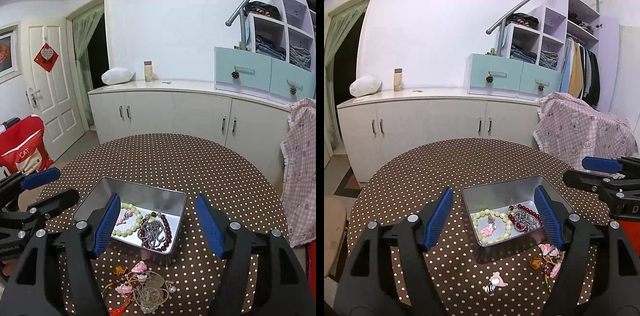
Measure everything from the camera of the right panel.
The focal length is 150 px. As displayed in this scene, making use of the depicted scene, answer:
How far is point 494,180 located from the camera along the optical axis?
327 millimetres

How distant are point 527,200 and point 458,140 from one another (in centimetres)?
29.2

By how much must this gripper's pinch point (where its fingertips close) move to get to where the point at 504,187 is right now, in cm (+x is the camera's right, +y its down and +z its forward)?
(2.5, 1.9, 9.8)

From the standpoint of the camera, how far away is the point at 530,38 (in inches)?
35.21

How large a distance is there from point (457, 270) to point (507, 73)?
3.549ft

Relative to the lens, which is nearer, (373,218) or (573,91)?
(373,218)

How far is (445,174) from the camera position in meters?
0.326

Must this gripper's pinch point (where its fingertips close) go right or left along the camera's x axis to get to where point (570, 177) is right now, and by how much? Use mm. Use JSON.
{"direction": "right", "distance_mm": 79}

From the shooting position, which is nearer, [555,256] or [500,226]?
[555,256]

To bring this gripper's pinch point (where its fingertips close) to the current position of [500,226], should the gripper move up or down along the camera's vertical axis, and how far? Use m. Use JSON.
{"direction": "down", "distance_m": 0.083}

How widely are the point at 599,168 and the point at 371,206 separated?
1.231 ft

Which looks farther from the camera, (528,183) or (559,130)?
(559,130)

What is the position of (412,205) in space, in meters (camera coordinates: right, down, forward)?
(-0.125, 0.086, 0.240)

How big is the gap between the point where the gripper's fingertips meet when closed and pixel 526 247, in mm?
123

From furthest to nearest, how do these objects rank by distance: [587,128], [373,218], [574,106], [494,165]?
[574,106] > [587,128] > [494,165] > [373,218]

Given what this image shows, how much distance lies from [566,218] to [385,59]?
155.6 cm

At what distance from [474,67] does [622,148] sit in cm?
119.4

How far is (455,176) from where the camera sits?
0.326 metres

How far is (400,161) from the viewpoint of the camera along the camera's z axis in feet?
1.127

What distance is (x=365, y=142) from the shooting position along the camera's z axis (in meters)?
0.850

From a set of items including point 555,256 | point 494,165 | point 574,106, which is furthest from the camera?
point 574,106

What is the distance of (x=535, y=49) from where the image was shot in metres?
0.886

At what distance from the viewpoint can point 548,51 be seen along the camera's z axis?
925mm

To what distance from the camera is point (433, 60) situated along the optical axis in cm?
105.1

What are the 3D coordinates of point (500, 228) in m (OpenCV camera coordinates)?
(0.028, 0.114, 0.220)

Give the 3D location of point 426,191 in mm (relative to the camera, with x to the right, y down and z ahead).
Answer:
(-109, 66, 275)

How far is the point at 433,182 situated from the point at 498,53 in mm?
1010
